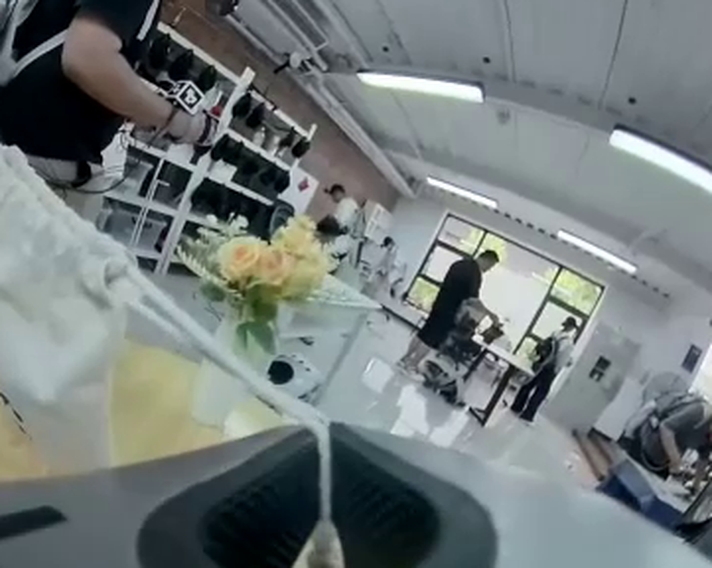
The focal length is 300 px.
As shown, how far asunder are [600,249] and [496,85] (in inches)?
115.72

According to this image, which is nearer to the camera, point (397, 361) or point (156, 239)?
point (156, 239)

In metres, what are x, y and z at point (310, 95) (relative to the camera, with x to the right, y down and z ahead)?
(-0.565, -2.456, 3.444)

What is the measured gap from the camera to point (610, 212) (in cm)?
315.4

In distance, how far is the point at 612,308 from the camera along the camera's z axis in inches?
168.95

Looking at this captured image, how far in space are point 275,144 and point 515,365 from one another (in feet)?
11.326

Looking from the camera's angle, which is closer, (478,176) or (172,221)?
(172,221)

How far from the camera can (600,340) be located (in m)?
4.426

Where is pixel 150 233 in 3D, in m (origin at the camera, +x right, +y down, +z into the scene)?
(-1.798, -0.440, 2.252)

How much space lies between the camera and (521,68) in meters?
1.916

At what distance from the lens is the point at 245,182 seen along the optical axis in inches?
110.89

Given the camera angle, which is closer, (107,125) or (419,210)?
(107,125)

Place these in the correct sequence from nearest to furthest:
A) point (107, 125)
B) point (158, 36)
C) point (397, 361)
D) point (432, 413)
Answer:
point (107, 125) → point (158, 36) → point (432, 413) → point (397, 361)

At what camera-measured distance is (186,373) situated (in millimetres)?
458

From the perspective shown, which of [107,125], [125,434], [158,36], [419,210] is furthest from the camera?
[419,210]

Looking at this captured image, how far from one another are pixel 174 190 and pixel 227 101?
0.919 m

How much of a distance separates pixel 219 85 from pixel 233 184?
934 millimetres

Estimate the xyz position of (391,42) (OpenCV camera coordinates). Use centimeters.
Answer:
(37.1, -230.4, 236.9)

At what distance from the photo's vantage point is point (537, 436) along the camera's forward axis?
351.8 cm

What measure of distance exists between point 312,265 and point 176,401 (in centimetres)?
30.7

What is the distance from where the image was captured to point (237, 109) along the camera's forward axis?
2294mm

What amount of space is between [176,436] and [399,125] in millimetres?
4719

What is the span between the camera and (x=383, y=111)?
3933mm
